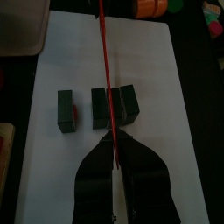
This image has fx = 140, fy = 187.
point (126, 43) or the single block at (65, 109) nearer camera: the single block at (65, 109)
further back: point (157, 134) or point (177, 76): point (177, 76)
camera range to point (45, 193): 17.3 cm
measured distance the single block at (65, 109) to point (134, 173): 12.4 cm
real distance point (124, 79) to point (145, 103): 4.8 cm
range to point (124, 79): 23.6 cm
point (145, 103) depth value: 22.7 cm
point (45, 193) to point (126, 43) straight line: 22.9 cm
